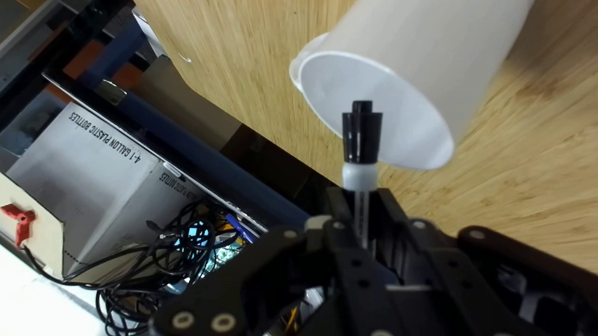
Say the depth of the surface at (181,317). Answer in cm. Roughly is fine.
about 8 cm
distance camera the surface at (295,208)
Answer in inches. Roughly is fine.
about 27 in
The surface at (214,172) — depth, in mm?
about 681 mm
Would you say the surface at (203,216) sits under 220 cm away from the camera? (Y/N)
Y
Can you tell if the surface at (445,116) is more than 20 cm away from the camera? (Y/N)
N
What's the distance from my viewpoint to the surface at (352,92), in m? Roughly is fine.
about 0.16 m
